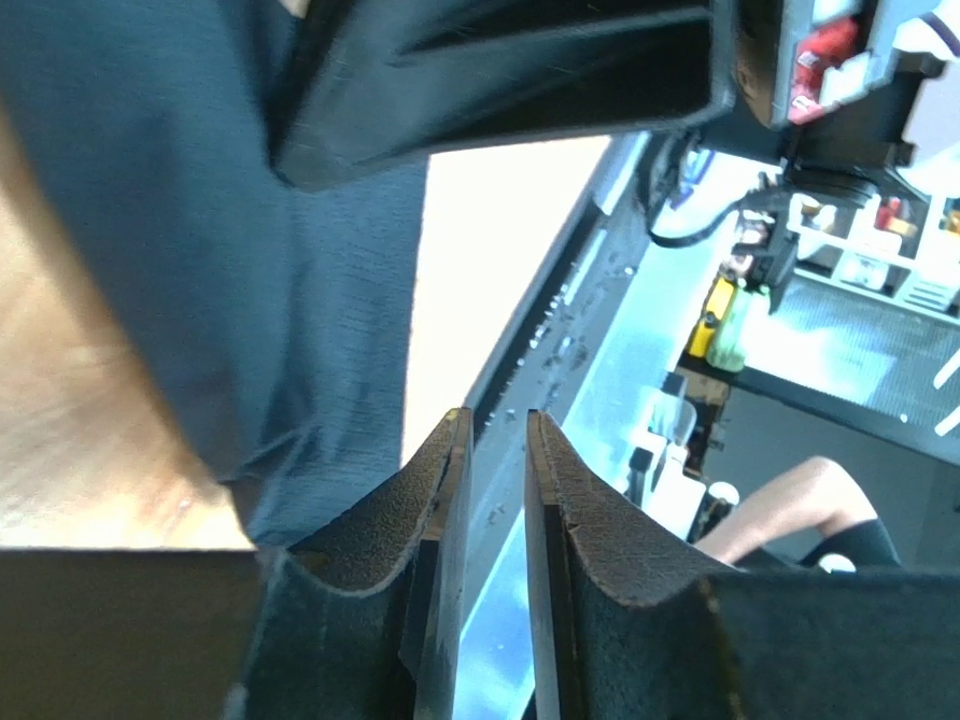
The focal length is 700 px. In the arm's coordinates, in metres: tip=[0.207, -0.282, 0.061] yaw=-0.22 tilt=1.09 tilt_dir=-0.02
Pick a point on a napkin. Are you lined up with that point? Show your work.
Napkin: pixel (256, 236)
Spot straight below the gripper: (329, 359)
Offset right in the picture ≈ -0.012 m
Offset up in the picture ≈ 0.040 m
Picture right, in the arm's axes = (cos(yaw), sin(yaw)) = (cos(-0.22), sin(-0.22)) = (0.976, -0.218)
Picture up, in the arm's axes = (-sin(yaw), cos(yaw)) = (0.218, 0.976)
Move = offset right × picture right + offset up × picture up = -0.012 × (0.976, -0.218) + 0.040 × (0.218, 0.976) = (-0.003, 0.042) m
Goal = tip + move = (0.207, -0.282) + (-0.003, 0.042) = (0.204, -0.240) m
Distance to move = √((-0.003)² + 0.042²) = 0.042 m
Lined up (within 0.02 m)? 0.042 ≥ 0.02, so no
